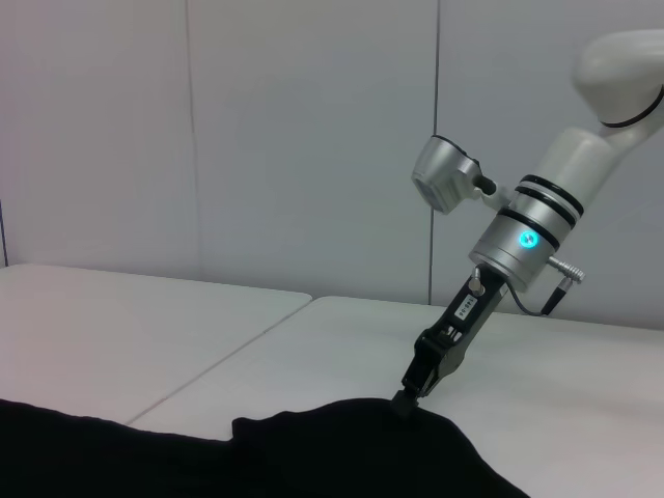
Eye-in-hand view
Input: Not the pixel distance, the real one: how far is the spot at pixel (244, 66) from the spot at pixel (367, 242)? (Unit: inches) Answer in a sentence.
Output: Going straight from the spot at pixel (244, 66) to the spot at pixel (367, 242) covers 12.3 in.
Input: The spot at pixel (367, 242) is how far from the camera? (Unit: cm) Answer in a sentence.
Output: The depth of the spot at pixel (367, 242) is 92.2 cm.
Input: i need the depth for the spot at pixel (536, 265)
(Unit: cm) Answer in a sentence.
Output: The spot at pixel (536, 265) lies at roughly 50.4 cm from the camera.
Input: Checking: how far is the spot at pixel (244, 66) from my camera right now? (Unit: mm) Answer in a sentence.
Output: The spot at pixel (244, 66) lies at roughly 921 mm from the camera.
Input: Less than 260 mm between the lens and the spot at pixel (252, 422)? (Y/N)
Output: N
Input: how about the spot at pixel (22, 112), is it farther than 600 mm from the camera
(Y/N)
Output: Y
